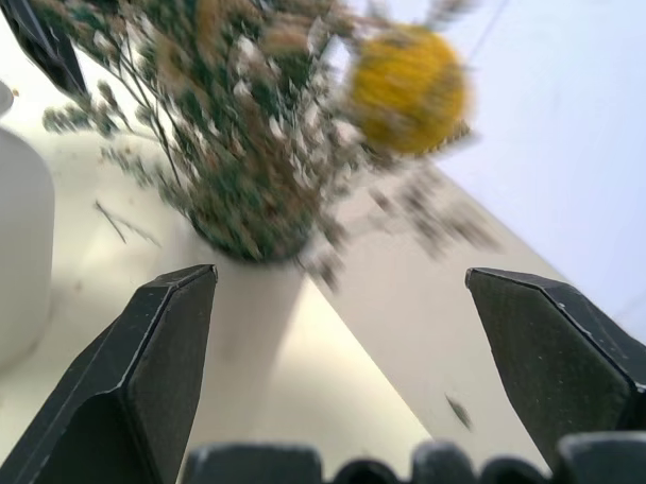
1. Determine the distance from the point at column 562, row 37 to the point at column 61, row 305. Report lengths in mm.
Best guess: 640 mm.
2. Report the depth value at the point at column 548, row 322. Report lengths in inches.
Close to 2.9 in.
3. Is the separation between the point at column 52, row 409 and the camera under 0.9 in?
no
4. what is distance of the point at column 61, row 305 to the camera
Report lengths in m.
Looks like 0.255 m.
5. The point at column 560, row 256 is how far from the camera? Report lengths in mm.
Looks like 579 mm.
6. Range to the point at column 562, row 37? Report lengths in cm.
The camera is 55.3 cm from the point at column 562, row 37.
